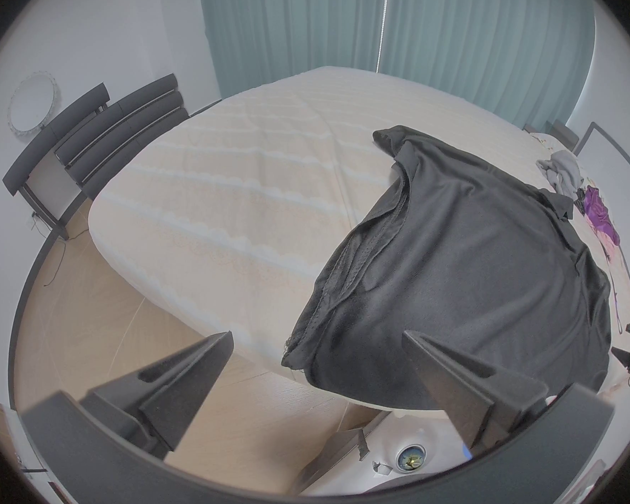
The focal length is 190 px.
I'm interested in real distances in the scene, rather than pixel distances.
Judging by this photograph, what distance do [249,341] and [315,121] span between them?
368mm

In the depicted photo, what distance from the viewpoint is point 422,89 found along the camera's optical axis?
656mm

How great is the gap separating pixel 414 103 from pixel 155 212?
723 millimetres

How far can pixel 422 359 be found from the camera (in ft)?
0.23

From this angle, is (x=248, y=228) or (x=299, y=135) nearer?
(x=248, y=228)

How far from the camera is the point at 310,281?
155 millimetres

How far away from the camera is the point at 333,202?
20.0 cm

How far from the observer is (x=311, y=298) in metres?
0.14

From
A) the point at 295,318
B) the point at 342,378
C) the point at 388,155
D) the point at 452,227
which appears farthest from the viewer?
the point at 388,155

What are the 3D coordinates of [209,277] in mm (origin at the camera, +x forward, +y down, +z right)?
(157, 24, -98)

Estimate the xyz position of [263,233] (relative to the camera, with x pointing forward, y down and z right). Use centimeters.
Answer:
(17.9, -1.8, -5.1)

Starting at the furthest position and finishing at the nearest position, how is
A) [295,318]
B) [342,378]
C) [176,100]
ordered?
[176,100] > [295,318] > [342,378]

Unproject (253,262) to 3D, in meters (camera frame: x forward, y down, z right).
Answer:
(0.163, 0.010, -0.056)

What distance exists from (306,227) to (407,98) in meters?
0.67

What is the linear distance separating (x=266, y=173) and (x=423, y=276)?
0.710ft

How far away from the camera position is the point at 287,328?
0.452ft

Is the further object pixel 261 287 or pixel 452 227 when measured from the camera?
pixel 452 227

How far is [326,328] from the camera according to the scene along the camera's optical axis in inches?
5.03

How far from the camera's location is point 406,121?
341 mm

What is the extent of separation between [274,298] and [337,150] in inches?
8.99

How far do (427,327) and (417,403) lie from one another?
60 mm

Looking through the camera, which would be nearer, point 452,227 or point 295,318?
point 295,318

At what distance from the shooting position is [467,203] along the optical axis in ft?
0.65
